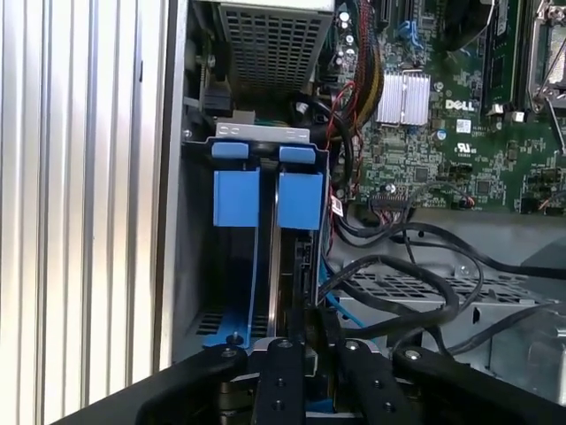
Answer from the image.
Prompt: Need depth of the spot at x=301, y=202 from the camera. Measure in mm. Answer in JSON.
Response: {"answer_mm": 165}

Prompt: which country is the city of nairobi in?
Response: kenya

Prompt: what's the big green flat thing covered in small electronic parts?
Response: a computer motherboard

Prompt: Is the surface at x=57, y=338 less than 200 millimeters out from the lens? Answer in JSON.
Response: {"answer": false}

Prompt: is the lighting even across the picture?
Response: no, the left side is bright while parts of the inside of the case are in dark shadow.

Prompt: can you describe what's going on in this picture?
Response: it's a view down into an opened desktop computer, with a green circuit board on the right and a drive bay with blue plastic parts near the middle. black cables loop across the lower right, and a dark gripper reaches in from the bottom. a ribbed, pale metallic surface fills the left side.

